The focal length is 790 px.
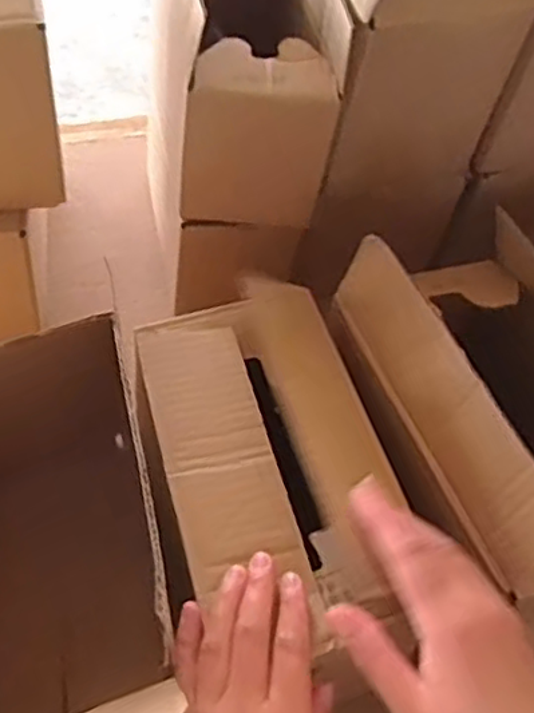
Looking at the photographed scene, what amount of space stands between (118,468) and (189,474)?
0.334 feet

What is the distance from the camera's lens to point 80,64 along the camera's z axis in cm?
226.8

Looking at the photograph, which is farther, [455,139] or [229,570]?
[455,139]

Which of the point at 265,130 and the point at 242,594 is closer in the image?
the point at 242,594

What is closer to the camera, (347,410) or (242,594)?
(242,594)

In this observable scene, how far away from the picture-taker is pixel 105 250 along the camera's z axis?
0.771 metres

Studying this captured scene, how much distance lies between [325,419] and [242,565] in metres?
0.098

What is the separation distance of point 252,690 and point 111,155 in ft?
2.000

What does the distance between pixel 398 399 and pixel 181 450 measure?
14.1 cm

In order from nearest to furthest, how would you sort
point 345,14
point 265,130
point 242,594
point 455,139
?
point 242,594 → point 345,14 → point 265,130 → point 455,139

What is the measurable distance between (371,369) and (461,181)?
8.86 inches

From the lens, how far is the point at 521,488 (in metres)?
0.434

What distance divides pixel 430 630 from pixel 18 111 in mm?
387

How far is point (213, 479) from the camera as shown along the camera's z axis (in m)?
0.468

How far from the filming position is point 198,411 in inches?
19.53

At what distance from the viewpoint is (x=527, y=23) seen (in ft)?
1.792

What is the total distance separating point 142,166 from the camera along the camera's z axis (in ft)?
2.722

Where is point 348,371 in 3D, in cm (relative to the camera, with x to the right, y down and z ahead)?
(5.3, 0.9, 52.6)

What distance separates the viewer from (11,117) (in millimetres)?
496

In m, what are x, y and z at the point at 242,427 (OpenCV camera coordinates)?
(-0.015, 0.043, 0.492)

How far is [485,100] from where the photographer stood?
0.598 metres

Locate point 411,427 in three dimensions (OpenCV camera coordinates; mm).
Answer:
(89, 43, 503)

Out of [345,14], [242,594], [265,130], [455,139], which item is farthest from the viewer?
[455,139]
